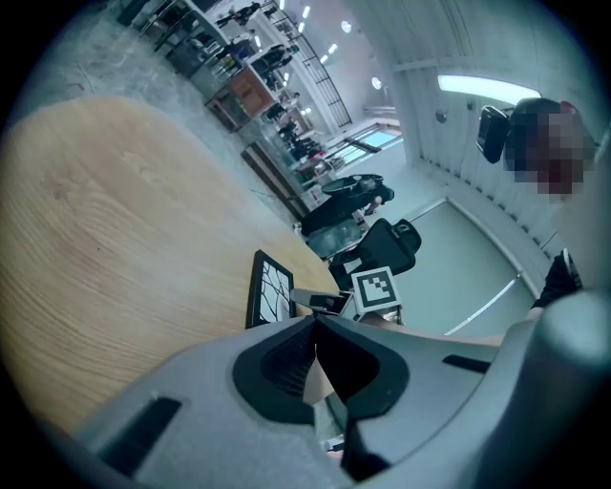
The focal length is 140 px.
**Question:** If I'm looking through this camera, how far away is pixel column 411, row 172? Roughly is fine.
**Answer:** 8 feet or so.

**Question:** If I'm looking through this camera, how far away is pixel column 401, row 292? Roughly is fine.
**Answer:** Roughly 6 feet from the viewpoint.

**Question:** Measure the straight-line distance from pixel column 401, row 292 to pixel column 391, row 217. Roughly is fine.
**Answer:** Around 4 feet.

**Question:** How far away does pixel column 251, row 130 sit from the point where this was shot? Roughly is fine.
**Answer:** Somewhere near 6 feet.

